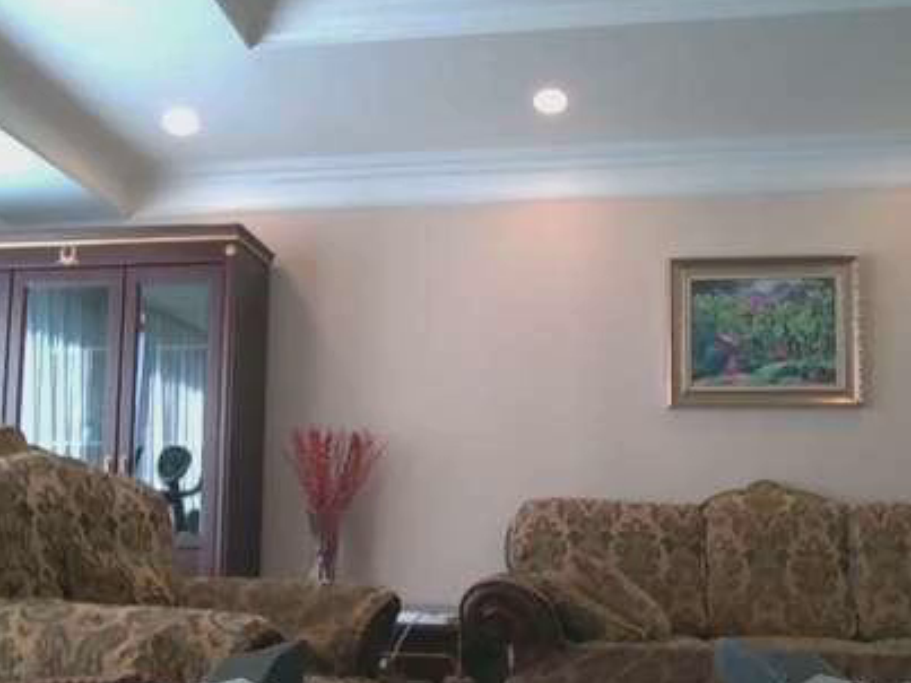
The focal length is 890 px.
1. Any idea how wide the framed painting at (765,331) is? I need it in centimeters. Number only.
77.2
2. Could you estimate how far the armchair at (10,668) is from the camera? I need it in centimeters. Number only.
146.6
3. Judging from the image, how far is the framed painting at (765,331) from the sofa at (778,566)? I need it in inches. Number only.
39.7
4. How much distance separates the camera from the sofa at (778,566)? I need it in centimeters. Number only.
331.1
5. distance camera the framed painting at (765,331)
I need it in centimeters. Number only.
369.6
